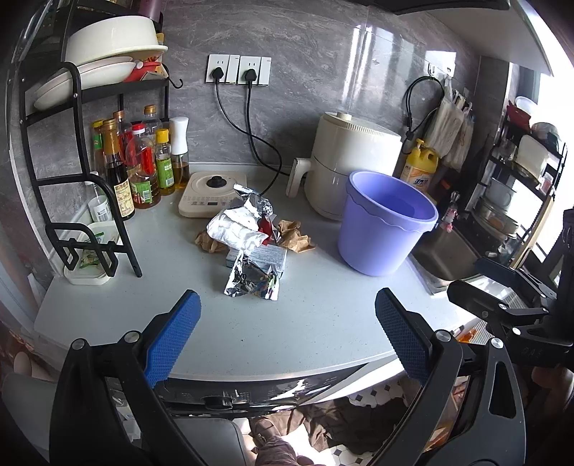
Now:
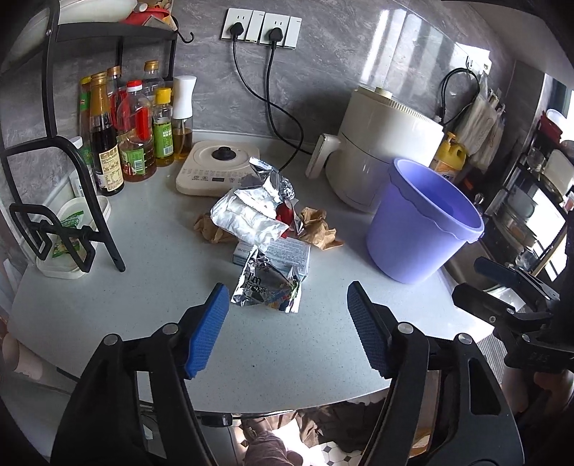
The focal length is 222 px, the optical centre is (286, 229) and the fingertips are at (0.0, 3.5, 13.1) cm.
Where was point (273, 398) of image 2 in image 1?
[257, 365]
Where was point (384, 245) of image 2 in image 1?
[349, 245]
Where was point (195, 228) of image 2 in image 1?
[196, 242]
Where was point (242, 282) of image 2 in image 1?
[233, 278]
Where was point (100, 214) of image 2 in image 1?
[124, 230]
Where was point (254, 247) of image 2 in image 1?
[240, 252]
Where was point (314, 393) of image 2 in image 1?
[291, 362]
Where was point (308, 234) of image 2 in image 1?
[284, 241]
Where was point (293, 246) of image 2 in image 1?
[272, 250]
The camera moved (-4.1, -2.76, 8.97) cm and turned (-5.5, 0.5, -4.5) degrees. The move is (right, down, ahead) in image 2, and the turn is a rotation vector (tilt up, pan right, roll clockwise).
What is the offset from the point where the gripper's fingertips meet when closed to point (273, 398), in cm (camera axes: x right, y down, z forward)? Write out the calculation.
Match in image 1: (257, 365)
Lens distortion: too large to triangulate
Depth: about 19.1 cm
Right of the camera: about -1.4 cm
Down from the camera: about 18.6 cm
Offset = (right, down, depth) - fingertips = (-1.4, 18.6, 19.1) - (0.0, 3.5, 13.1) = (-1.4, 15.1, 6.0) cm
If I closed now, would that point be between the fingertips? no
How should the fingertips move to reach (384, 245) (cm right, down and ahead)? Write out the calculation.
Match in image 1: (349, 245)
Lens distortion: too large to triangulate
Depth: about 33.9 cm
Right of the camera: about 16.2 cm
Down from the camera: about 2.6 cm
Offset = (right, down, depth) - fingertips = (16.2, 2.6, 33.9) - (0.0, 3.5, 13.1) = (16.2, -0.9, 20.8) cm
If I closed now, would that point be between the fingertips? no
